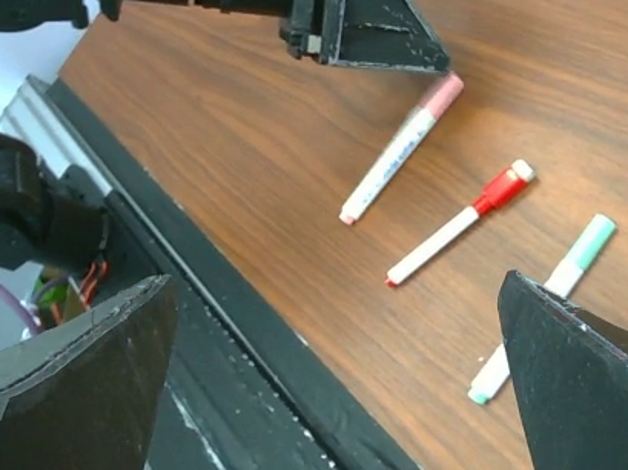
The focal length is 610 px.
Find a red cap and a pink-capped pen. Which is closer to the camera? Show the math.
Red cap: at (515, 178), depth ≈ 35.5 cm
Pink-capped pen: at (439, 97), depth ≈ 40.8 cm
Depths: 35.5 < 40.8
Closer to the camera: red cap
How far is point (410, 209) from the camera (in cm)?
40.0
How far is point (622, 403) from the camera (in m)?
0.085
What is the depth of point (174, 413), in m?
0.441
